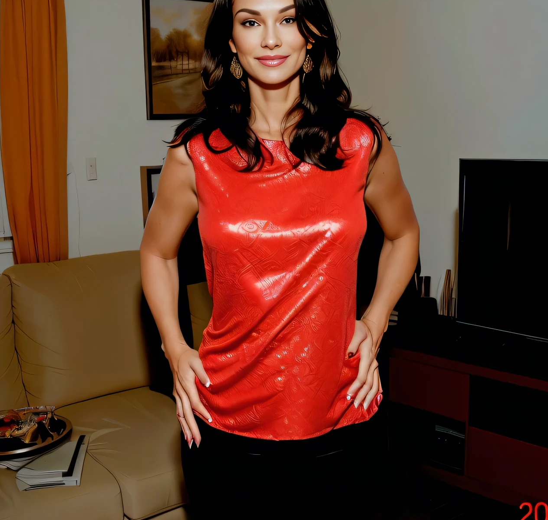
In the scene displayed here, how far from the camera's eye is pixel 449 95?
2.94 metres

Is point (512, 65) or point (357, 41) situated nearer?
point (512, 65)

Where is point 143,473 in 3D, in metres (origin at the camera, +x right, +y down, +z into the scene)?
(-0.43, 0.71, 2.13)

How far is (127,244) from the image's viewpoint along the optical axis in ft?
10.3

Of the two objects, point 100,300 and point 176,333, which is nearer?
point 176,333

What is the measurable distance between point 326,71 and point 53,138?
1.85m

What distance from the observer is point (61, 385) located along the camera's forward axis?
256 centimetres

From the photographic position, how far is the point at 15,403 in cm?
244

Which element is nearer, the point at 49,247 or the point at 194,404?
the point at 194,404

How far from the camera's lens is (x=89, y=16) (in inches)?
114

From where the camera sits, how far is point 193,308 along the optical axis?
2.86m

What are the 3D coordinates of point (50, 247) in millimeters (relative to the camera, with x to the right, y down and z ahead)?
(-974, -54, 2811)

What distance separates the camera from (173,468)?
2.19m

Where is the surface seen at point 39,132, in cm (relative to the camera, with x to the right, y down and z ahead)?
(-99, -54, 272)

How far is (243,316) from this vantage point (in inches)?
45.7

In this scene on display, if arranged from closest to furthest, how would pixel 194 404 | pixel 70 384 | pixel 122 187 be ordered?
1. pixel 194 404
2. pixel 70 384
3. pixel 122 187

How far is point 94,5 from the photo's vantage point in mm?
2909

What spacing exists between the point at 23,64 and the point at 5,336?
3.65ft

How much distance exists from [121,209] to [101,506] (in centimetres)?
147

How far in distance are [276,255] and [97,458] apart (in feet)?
4.58

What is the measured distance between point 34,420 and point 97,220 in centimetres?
109

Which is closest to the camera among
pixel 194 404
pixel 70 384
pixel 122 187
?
pixel 194 404

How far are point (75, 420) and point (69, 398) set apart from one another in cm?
16
